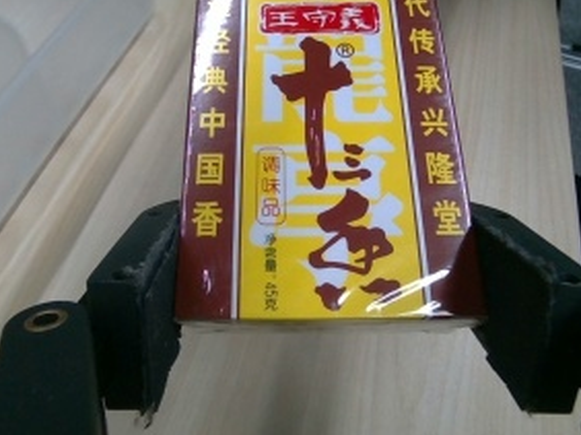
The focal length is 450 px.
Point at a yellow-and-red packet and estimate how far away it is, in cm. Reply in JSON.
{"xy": [326, 211], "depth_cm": 7.9}
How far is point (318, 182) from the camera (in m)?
0.081
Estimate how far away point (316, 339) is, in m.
0.166
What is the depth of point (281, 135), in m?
0.085
